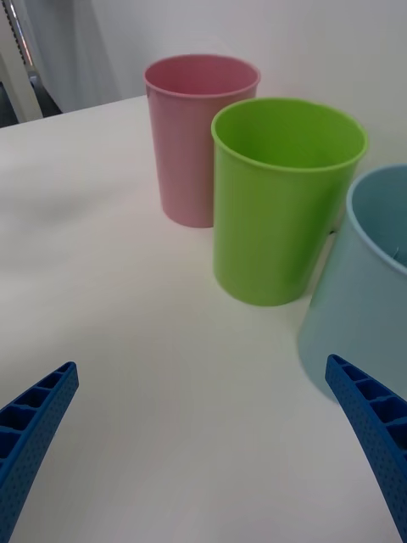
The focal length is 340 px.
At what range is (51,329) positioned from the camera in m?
0.446

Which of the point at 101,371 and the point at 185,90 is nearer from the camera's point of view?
the point at 101,371

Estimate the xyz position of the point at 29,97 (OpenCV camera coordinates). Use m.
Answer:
(-0.774, -0.803, 1.493)

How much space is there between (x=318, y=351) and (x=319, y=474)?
0.406 ft

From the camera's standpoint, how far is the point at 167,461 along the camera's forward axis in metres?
0.345

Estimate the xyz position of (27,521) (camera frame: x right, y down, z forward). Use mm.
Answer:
(-162, 233, 311)

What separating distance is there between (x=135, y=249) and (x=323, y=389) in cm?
34.3

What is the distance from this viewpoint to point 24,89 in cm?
146.7

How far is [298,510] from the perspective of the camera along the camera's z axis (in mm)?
318

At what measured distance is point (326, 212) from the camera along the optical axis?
0.353 m

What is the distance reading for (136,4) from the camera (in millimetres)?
894

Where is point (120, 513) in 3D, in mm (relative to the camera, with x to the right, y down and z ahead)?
(-76, 229, 315)

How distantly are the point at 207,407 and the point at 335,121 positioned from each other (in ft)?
1.193

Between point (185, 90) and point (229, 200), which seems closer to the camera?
point (229, 200)

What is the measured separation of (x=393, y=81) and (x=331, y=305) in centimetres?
30.6

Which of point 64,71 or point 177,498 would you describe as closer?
point 177,498

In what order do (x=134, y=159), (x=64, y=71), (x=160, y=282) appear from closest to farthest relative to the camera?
(x=160, y=282) → (x=134, y=159) → (x=64, y=71)

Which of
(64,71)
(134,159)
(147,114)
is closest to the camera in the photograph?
(134,159)

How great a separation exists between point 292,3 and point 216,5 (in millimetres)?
207

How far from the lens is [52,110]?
274.0 centimetres

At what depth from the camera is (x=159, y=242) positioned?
0.558m

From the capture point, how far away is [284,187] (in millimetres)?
315

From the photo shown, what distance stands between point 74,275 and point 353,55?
49.7cm
